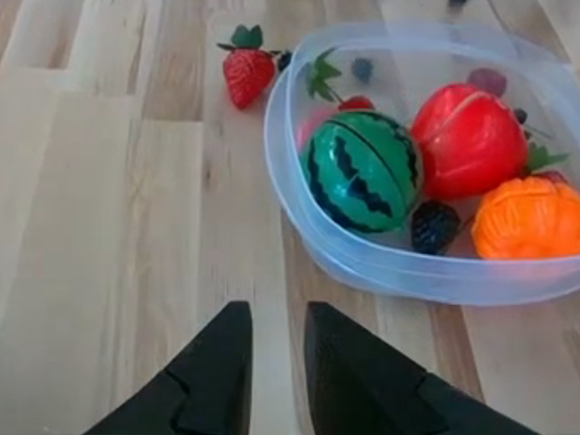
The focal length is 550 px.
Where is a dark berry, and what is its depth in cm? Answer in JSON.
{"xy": [433, 225], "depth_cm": 26.6}
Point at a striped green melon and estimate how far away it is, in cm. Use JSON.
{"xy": [362, 175], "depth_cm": 23.8}
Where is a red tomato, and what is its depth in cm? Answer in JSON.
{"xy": [469, 139], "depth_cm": 25.4}
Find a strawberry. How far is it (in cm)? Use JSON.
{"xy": [247, 70], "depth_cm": 33.1}
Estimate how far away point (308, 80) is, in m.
0.319
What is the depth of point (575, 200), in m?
0.241
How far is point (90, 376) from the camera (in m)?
0.243
